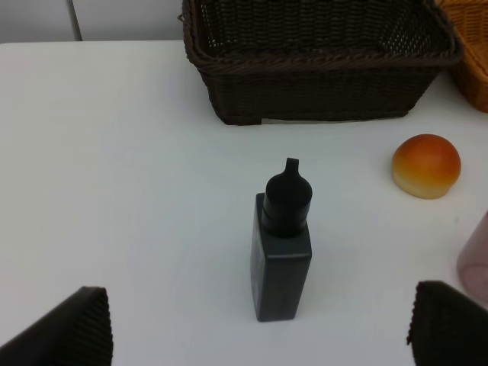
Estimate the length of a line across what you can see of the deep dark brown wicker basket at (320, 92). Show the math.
Real span ≈ 26.9 cm
Opposite edges: (191, 62), (456, 62)
Span in pixels = 456 - 191 = 265 px
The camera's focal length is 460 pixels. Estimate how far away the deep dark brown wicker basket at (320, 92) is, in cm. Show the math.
Distance from the camera = focal length × real span / span in pixels = 460 × 26.9 / 265 = 46.7 cm
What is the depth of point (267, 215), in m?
0.296
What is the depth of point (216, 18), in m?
0.598
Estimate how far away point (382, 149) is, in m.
0.522
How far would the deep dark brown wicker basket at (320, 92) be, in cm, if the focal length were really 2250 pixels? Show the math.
Distance from the camera = focal length × real span / span in pixels = 2250 × 26.9 / 265 = 228.4 cm
